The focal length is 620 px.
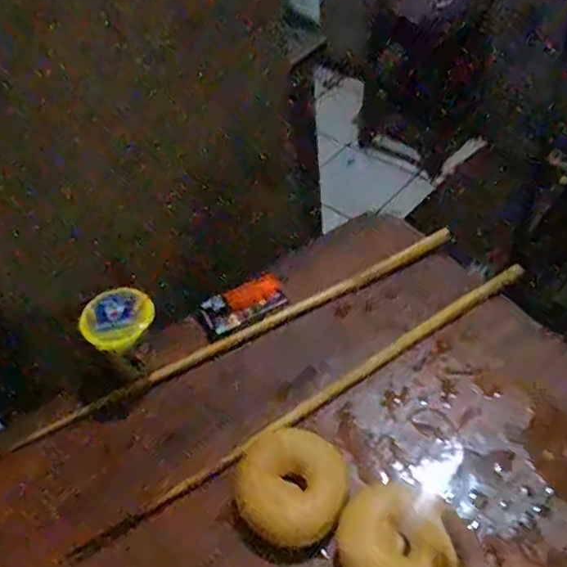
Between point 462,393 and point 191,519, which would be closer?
point 191,519

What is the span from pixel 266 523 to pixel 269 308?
0.25m

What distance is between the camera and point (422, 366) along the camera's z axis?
0.66m

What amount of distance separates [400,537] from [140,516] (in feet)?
0.77

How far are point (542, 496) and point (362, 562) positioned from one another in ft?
0.59

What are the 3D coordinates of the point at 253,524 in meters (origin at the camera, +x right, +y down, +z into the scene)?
(-0.027, 0.215, 0.554)

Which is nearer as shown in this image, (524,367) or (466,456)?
(466,456)

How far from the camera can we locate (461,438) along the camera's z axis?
0.60 metres

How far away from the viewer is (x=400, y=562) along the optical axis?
0.51 meters

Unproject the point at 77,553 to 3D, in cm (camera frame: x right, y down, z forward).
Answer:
(-18.0, 23.6, 54.2)

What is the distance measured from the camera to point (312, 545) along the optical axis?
0.54 meters

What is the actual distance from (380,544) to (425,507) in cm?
5.0

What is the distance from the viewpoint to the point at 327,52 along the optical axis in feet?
2.21

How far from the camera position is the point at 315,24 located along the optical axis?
0.66m

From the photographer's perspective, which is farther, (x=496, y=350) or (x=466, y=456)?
(x=496, y=350)

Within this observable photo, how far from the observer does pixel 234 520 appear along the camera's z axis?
0.56m

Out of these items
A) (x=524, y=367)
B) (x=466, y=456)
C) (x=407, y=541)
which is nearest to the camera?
(x=407, y=541)

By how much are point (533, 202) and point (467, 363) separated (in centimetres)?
21.3

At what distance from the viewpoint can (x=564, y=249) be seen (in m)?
0.71

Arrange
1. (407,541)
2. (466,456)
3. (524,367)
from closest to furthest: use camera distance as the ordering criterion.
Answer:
(407,541), (466,456), (524,367)

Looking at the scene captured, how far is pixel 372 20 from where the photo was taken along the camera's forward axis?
66.6 cm

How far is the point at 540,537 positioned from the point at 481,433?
10.3 centimetres

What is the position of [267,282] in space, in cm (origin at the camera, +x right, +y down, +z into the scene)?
(-1.8, -0.1, 71.9)
